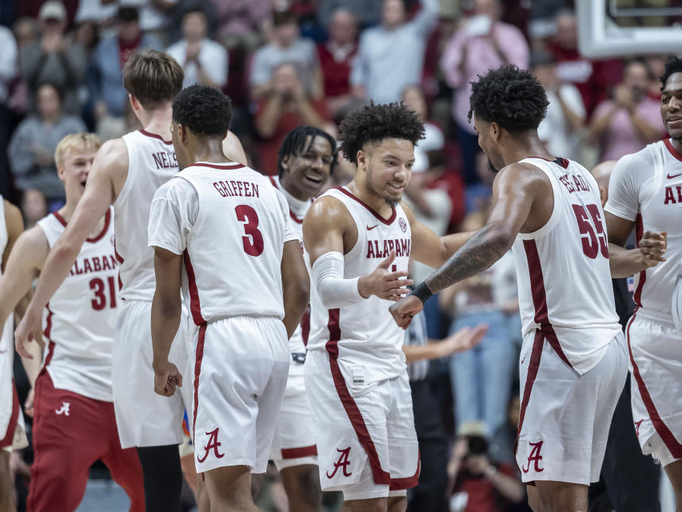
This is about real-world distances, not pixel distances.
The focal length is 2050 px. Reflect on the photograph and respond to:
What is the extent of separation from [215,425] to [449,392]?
38.9ft

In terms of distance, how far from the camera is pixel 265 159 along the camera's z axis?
25446mm

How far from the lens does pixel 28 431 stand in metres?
19.5

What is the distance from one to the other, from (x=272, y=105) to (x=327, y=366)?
46.8 ft

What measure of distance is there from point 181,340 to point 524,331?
2042 mm

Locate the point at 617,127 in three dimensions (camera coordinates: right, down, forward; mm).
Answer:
(3249, -1507, 24120)

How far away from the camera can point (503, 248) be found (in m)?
9.31

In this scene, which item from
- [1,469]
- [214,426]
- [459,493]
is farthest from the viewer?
[459,493]

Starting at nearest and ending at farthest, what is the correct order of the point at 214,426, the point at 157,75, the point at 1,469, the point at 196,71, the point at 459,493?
the point at 214,426, the point at 157,75, the point at 1,469, the point at 459,493, the point at 196,71

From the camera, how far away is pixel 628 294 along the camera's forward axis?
13836mm

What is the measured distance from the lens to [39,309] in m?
11.5

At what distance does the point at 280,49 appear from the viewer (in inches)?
1032

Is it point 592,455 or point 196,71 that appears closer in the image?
point 592,455

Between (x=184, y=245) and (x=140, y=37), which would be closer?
(x=184, y=245)

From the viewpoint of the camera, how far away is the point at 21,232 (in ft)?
47.8

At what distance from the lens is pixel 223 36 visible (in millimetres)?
27410

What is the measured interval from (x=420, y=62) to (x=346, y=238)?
51.6 feet

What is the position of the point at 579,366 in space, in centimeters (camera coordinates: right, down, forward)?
(114, 52, 979)

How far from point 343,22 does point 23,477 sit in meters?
10.5

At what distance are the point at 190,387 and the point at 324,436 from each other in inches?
33.8

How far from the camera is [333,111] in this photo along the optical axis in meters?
26.1

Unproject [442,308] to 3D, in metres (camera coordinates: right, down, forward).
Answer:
(1.08, 0.56, 21.90)

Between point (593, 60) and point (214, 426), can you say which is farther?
point (593, 60)
